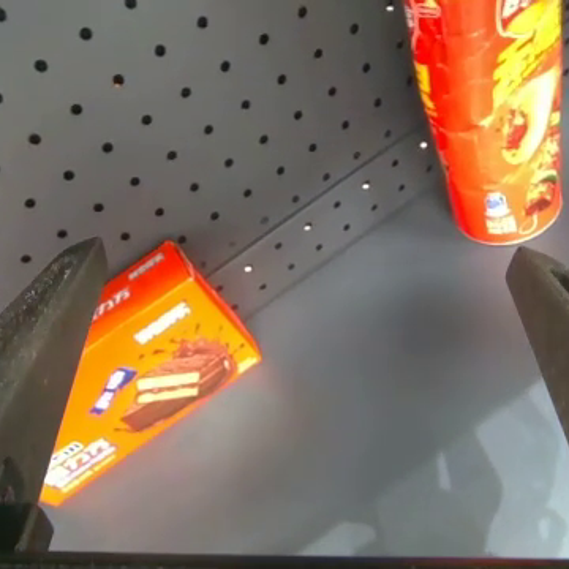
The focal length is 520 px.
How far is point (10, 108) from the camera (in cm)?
23.5
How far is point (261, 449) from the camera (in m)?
0.31
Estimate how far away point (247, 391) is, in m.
0.34
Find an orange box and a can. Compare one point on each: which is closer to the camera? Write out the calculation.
Orange box: at (173, 346), depth ≈ 30.6 cm
Can: at (484, 41), depth ≈ 23.0 cm
Compare the depths: 23.0 < 30.6
Closer to the camera: can
